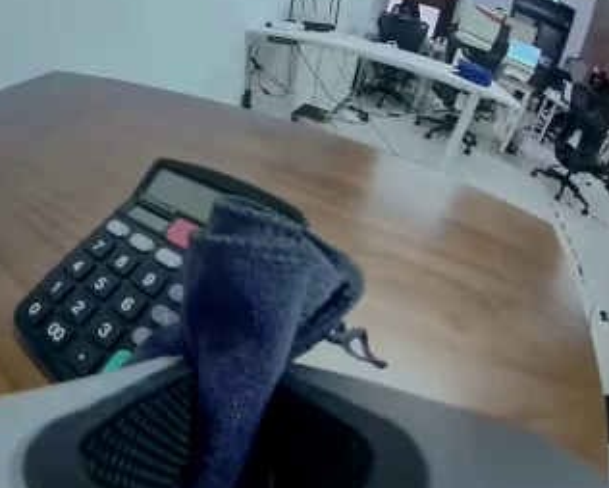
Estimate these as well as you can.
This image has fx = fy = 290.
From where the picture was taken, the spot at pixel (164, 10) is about 26.8 in away.
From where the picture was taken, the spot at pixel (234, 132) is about 13.0 in away.
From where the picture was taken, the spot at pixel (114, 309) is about 4.8 in away.
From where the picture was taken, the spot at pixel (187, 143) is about 11.5 in away.
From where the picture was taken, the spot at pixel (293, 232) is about 3.6 in away.
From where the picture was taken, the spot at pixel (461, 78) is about 40.5 in away.
